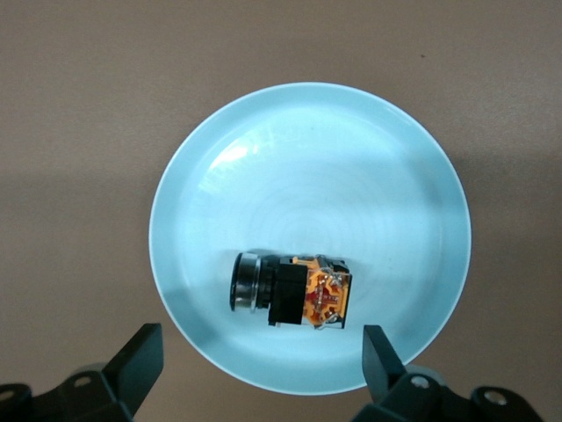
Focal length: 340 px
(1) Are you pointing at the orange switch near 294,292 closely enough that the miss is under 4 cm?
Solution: Yes
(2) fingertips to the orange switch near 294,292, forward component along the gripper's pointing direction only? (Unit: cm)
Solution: About 3 cm
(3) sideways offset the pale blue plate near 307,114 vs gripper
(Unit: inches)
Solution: Right 1 in
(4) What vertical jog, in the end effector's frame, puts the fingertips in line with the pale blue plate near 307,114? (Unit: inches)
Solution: Up 5 in
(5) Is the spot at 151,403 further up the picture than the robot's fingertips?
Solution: No
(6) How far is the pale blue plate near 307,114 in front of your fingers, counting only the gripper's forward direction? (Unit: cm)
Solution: About 4 cm
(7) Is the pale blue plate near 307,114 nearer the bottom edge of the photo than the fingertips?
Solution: No
